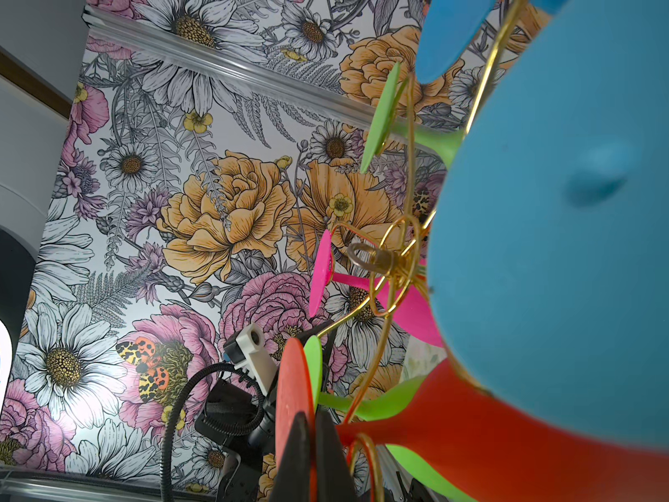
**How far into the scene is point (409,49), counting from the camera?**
56.6cm

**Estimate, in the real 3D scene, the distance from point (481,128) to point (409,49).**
60.3cm

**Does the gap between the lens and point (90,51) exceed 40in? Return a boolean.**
false

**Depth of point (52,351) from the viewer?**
61.2cm

